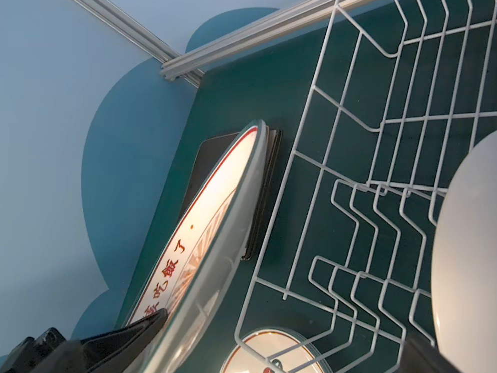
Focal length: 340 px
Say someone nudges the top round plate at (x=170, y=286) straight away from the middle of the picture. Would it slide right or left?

left

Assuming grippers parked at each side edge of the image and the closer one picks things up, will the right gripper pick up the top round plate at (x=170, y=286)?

no

